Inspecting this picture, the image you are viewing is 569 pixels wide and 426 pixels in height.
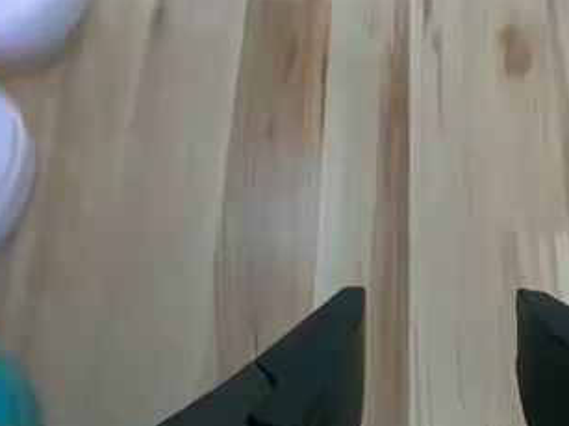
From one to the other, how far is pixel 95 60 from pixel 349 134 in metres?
0.127

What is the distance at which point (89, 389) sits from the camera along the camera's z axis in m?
0.255

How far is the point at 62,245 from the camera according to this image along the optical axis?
0.901 ft

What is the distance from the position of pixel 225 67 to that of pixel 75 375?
0.159m

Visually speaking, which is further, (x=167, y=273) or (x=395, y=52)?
(x=395, y=52)

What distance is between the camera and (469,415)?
26.5 centimetres

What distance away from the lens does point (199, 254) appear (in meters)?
0.279

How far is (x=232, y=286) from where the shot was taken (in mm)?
276

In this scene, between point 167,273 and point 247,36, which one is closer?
point 167,273

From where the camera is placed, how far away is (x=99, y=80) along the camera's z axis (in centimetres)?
30.4

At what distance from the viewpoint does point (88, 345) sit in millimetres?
261

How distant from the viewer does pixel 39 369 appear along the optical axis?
0.841 feet

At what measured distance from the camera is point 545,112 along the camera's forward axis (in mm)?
329

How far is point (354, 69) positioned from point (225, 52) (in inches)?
2.67

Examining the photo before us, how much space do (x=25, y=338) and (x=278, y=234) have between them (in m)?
0.110

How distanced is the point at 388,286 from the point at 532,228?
0.289 ft

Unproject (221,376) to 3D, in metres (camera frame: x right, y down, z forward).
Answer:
(-0.025, 0.069, 0.262)

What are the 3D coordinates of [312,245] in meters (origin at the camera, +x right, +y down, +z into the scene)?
(0.014, 0.015, 0.286)

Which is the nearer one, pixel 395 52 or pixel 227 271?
pixel 227 271

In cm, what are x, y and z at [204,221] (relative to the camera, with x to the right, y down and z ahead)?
(-3.5, 0.4, 28.5)

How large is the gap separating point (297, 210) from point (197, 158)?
0.174 ft
